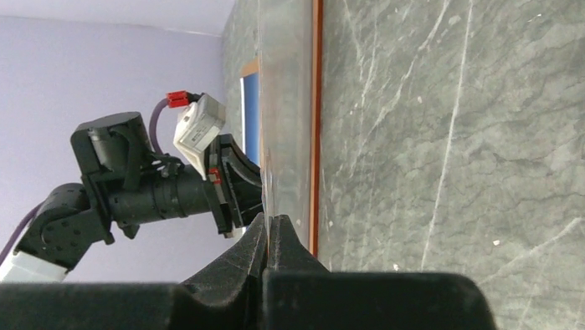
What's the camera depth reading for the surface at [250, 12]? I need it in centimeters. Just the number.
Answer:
65.8
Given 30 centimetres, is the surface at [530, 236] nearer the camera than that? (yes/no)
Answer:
yes
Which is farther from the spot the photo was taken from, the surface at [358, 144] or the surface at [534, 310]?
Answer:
surface at [358, 144]
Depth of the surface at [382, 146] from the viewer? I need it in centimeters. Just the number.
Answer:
30.2
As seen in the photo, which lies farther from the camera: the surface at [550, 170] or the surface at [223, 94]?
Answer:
surface at [223, 94]
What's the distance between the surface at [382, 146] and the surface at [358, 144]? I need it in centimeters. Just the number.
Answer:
3.6
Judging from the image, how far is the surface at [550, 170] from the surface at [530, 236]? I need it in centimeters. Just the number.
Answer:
3.6
